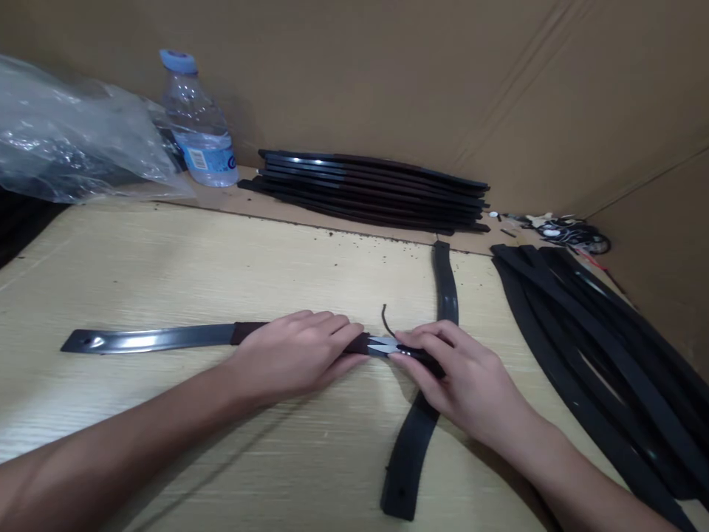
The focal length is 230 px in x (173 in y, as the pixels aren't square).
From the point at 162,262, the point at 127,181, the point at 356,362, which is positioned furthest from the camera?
the point at 127,181

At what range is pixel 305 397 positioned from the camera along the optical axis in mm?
222

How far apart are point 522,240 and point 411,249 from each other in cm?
25.8

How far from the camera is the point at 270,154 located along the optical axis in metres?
0.388

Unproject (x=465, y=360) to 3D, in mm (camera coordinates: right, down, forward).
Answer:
(87, 98, 181)

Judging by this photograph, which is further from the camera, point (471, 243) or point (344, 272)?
point (471, 243)

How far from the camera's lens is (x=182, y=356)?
22.8 cm

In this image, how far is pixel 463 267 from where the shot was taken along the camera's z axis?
15.29 inches

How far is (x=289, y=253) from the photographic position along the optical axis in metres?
0.339

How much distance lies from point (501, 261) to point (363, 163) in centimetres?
32.1

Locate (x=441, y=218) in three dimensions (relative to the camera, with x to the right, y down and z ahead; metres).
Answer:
(0.156, -0.112, 0.413)

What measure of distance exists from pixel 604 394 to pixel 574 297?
16.7 centimetres

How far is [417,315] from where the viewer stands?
1.003 ft

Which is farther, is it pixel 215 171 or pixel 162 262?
pixel 215 171

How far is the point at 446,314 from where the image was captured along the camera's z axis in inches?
12.25

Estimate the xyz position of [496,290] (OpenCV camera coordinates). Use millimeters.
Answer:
(224, 51, 366)

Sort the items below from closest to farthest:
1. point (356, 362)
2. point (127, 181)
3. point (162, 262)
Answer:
point (356, 362) → point (162, 262) → point (127, 181)

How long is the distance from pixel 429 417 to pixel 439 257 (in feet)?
0.883

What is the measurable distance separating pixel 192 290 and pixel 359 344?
0.692 feet

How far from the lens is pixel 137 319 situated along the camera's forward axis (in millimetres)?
245

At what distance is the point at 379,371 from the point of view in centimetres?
25.2

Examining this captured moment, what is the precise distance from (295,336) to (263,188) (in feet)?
1.162

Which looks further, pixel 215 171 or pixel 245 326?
pixel 215 171
